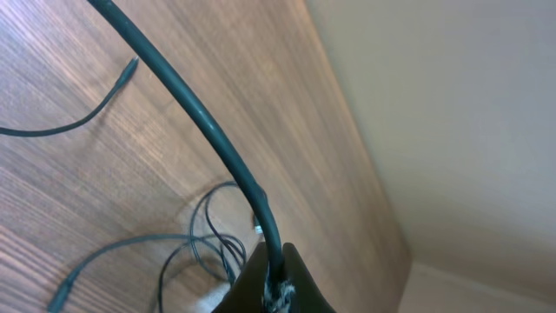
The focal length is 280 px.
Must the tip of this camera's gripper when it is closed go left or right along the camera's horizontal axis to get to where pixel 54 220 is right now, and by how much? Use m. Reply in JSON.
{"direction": "left", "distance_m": 0.208}

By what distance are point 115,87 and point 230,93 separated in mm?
146

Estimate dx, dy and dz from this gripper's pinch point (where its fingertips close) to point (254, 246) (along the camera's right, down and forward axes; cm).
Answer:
(-3.7, 10.5, 34.4)

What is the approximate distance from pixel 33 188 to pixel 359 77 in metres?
0.519

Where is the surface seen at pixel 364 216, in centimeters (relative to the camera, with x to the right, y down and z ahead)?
(21.2, 14.7, 69.5)

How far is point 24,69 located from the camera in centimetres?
24.0

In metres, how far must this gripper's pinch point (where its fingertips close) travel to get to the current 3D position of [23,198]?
0.267

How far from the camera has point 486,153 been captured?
52.4cm

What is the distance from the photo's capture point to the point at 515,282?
0.757 m

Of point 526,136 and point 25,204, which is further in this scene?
point 526,136

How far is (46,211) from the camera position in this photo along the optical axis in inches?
10.03

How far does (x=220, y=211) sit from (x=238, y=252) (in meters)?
0.074

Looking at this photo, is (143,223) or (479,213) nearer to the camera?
(143,223)

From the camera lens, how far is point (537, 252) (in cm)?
63.8

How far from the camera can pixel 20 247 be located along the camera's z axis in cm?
24.4

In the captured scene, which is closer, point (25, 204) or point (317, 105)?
point (25, 204)

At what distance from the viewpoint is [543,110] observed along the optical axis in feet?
1.373

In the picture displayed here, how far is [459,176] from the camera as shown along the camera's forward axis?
1.966 ft

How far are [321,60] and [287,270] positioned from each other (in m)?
0.521

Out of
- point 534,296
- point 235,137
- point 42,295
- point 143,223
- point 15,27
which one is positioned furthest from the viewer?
point 534,296

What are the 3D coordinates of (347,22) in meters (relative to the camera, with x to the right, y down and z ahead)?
(0.118, -0.233, 0.484)

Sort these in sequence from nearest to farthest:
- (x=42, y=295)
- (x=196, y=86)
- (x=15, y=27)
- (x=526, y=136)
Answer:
1. (x=15, y=27)
2. (x=42, y=295)
3. (x=196, y=86)
4. (x=526, y=136)

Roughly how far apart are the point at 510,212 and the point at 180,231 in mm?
664

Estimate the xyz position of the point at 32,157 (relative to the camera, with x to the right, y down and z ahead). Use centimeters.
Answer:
(-21.7, 0.0, 24.6)

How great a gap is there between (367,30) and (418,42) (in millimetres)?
83

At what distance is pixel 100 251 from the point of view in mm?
288

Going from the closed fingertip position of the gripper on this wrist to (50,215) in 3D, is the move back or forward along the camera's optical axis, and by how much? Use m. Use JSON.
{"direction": "forward", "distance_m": 0.162}
